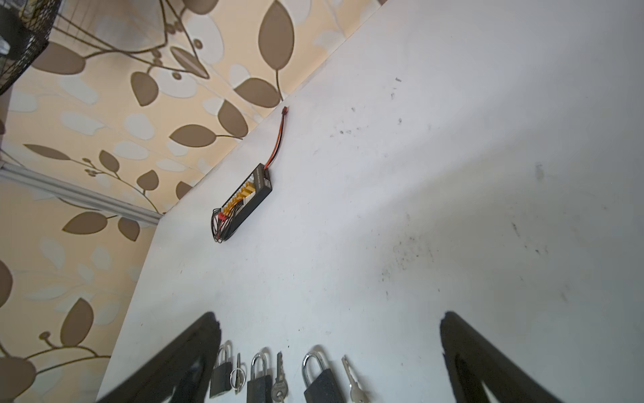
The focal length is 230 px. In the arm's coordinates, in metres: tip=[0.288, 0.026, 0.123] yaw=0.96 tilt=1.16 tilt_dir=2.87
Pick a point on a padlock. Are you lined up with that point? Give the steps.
Padlock: pixel (323, 391)
Where the gripper would land if it went straight down: (421, 337)
Error right in the picture ≈ -0.090 m
Error up in the picture ≈ -0.034 m
Picture right, in the arm's axes = (cos(yaw), sin(yaw)) = (cos(0.96), sin(0.96)) = (0.574, 0.819)
Picture up, in the arm's axes = (-sin(yaw), cos(yaw)) = (-0.819, 0.574)
Move = error right · picture right + error up · picture up = -0.090 · (0.574, 0.819) + (-0.034) · (-0.819, 0.574) = (-0.024, -0.093) m
New position = tip + move = (0.288, 0.026) + (-0.024, -0.093) = (0.264, -0.067) m
Length of the move = √((-0.024)² + (-0.093)²) = 0.096 m
Lined up (within 0.02 m)? 0.096 ≥ 0.02, so no
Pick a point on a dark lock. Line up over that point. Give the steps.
Dark lock: pixel (220, 379)
Where the gripper would land if it went straight down: (421, 337)
Error right in the picture ≈ -0.257 m
Error up in the picture ≈ -0.034 m
Picture right, in the arm's axes = (cos(yaw), sin(yaw)) = (cos(0.96), sin(0.96)) = (0.574, 0.819)
Picture up, in the arm's axes = (-sin(yaw), cos(yaw)) = (-0.819, 0.574)
Move = error right · picture right + error up · picture up = -0.257 · (0.574, 0.819) + (-0.034) · (-0.819, 0.574) = (-0.120, -0.230) m
New position = tip + move = (0.288, 0.026) + (-0.120, -0.230) = (0.168, -0.204) m
Length of the move = √((-0.120)² + (-0.230)²) = 0.259 m
Lined up already (within 0.02 m)? 0.259 ≥ 0.02, so no
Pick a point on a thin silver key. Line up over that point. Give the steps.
Thin silver key: pixel (280, 388)
Where the gripper would land if it went straight down: (421, 337)
Error right in the picture ≈ -0.152 m
Error up in the picture ≈ -0.036 m
Picture right, in the arm's axes = (cos(yaw), sin(yaw)) = (cos(0.96), sin(0.96)) = (0.574, 0.819)
Picture up, in the arm's axes = (-sin(yaw), cos(yaw)) = (-0.819, 0.574)
Move = error right · picture right + error up · picture up = -0.152 · (0.574, 0.819) + (-0.036) · (-0.819, 0.574) = (-0.058, -0.145) m
New position = tip + move = (0.288, 0.026) + (-0.058, -0.145) = (0.230, -0.119) m
Length of the move = √((-0.058)² + (-0.145)²) = 0.156 m
Lined up already (within 0.02 m)? 0.156 ≥ 0.02, so no
